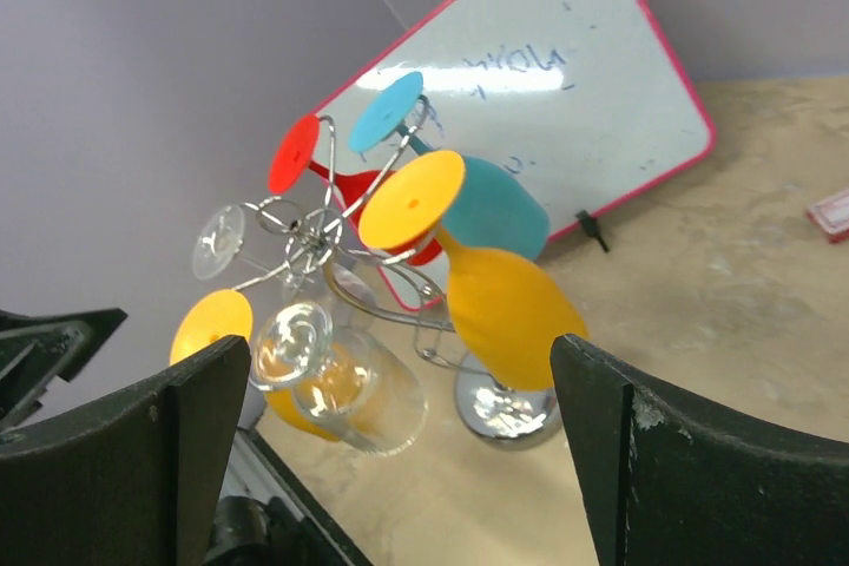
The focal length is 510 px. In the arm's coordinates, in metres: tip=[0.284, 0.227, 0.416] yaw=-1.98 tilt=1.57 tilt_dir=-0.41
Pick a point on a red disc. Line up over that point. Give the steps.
Red disc: pixel (296, 150)
Where the gripper would land: (712, 565)
Gap right in the picture ≈ -0.153 m
Gap up in the picture ≈ 0.282 m
Picture right, in the arm's axes = (cos(yaw), sin(yaw)) = (cos(-1.98), sin(-1.98)) = (-0.398, -0.917)
Picture up, in the arm's axes = (-sin(yaw), cos(yaw)) = (0.917, -0.398)
Move = gap right × picture right + gap up × picture up = -0.153 × (-0.398, -0.917) + 0.282 × (0.917, -0.398) = (0.319, 0.028) m
Target = tip + move = (0.284, 0.227) + (0.319, 0.028) = (0.603, 0.255) m
Length of the move = √(0.319² + 0.028²) = 0.320 m
Lined up already (within 0.02 m)? 0.320 ≥ 0.02, so no
